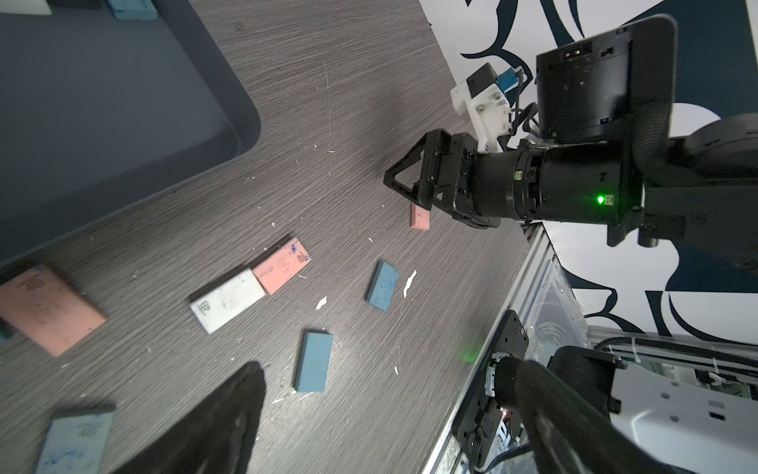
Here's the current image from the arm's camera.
Hey, is the blue eraser seen at <317, 341> within 100 mm of your fingertips right now?
[A] Yes
[B] No

[B]

Could you estimate how far the white eraser seen at <214, 308> is from the fingertips of the gripper?
[A] 275 mm
[B] 159 mm

[B]

